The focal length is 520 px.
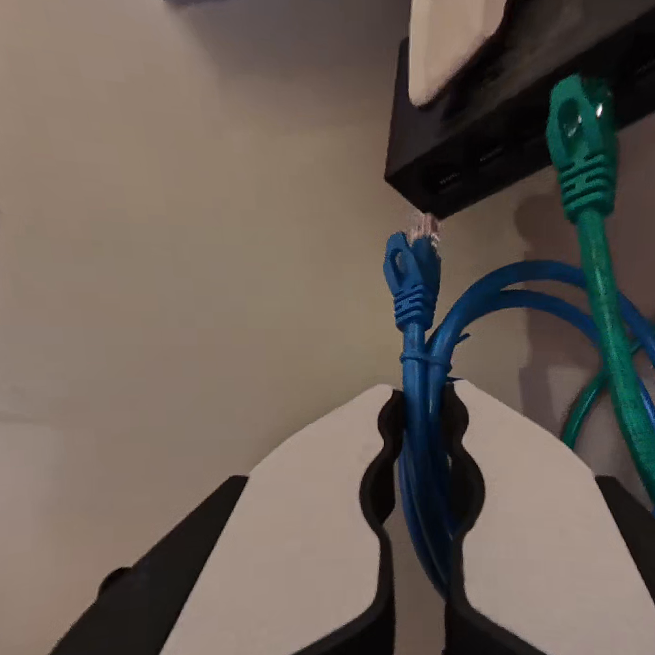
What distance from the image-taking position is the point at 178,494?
0.29 metres

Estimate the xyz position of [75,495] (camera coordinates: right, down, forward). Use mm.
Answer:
(-139, 100, 315)

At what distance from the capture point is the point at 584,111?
114 mm

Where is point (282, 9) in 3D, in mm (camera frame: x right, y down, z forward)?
(-19, -173, 351)

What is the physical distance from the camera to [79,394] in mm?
333

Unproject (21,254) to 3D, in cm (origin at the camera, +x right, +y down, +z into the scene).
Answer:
(-18.2, -3.5, 38.1)

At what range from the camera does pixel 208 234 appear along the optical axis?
0.33 meters

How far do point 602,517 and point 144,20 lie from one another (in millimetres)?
409

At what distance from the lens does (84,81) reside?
0.40m

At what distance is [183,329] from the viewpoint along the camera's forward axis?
12.48 inches

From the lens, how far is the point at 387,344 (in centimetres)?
26.5

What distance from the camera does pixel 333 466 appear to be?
0.10 m

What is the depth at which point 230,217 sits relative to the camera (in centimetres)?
32.6
